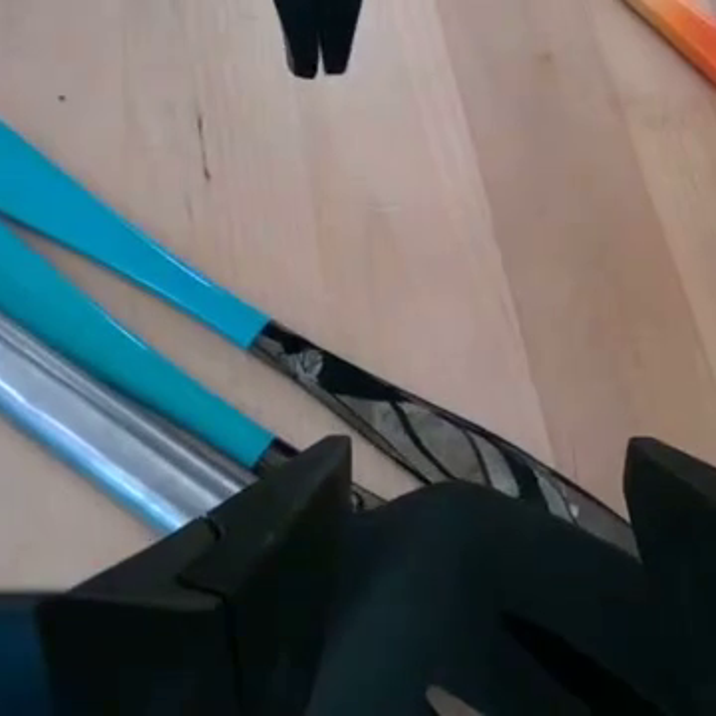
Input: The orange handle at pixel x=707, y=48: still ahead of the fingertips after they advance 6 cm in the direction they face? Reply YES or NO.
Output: YES
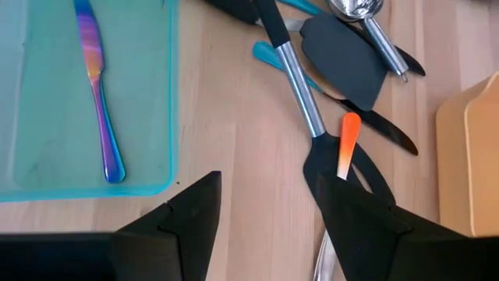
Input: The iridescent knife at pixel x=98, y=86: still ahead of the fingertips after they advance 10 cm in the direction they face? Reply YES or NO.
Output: YES
